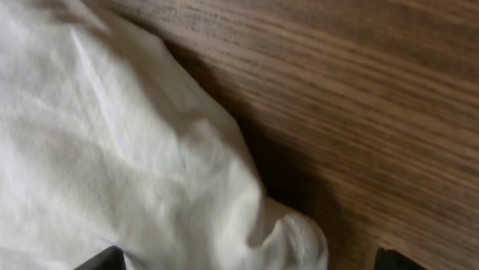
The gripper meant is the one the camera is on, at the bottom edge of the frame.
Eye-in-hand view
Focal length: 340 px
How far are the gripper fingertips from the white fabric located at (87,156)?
around 5.6 centimetres
